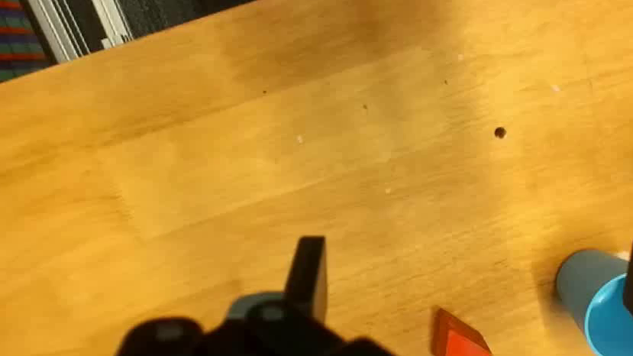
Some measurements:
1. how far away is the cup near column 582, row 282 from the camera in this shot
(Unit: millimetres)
428 mm, roughly.
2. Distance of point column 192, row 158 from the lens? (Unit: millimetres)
470 mm.
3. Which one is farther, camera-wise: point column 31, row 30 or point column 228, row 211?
Point column 31, row 30 is the farther one.
